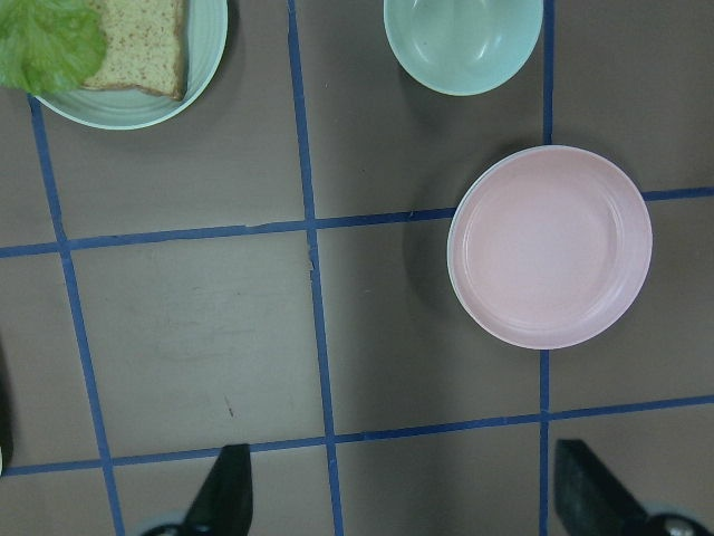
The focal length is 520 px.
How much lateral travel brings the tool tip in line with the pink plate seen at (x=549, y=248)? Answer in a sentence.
In the left-right direction, the pink plate seen at (x=549, y=248) is displaced from the claw by 179 mm right.

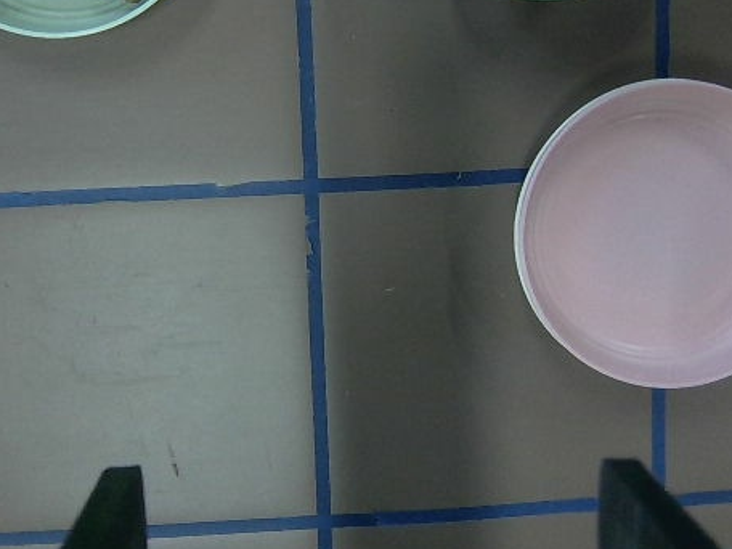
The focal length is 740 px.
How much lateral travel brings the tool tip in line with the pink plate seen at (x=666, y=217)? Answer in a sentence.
In the left-right direction, the pink plate seen at (x=666, y=217) is displaced from the claw by 228 mm right.

